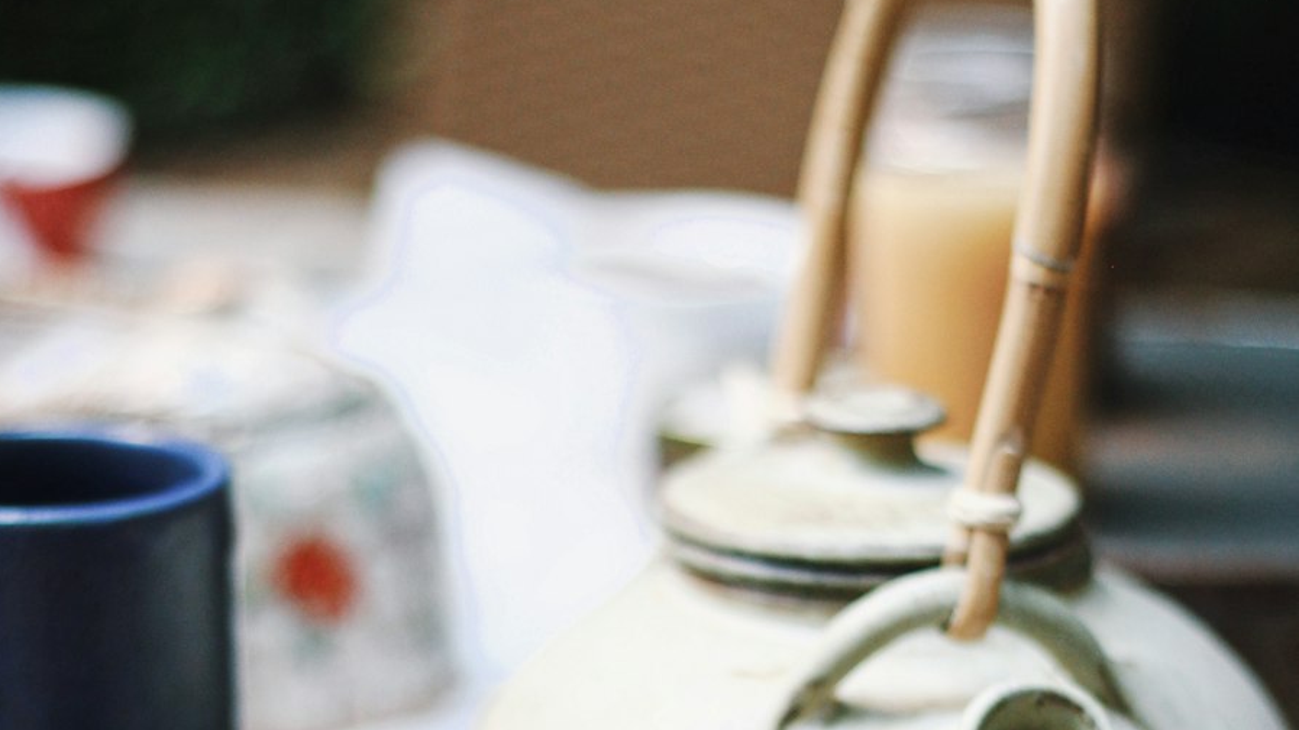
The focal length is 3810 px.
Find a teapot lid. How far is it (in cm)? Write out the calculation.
Pixel: (830, 487)
Edges: (669, 470), (1078, 509)
Span in pixels = √((1078 − 669)² + (509 − 470)²) = 411 px
Physical span ≈ 6.6 cm
Depth = focal length × physical span / span in pixels = 3810 × 6.6 / 411 = 61.2 cm
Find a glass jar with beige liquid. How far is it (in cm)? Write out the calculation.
Pixel: (959, 222)
Edges: (937, 13), (968, 435)
Span in pixels = √((968 − 937)² + (435 − 13)²) = 423 px
Physical span ≈ 9.7 cm
Depth = focal length × physical span / span in pixels = 3810 × 9.7 / 423 = 87.4 cm
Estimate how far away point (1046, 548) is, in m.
0.606
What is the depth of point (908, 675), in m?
0.588
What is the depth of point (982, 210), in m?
0.853
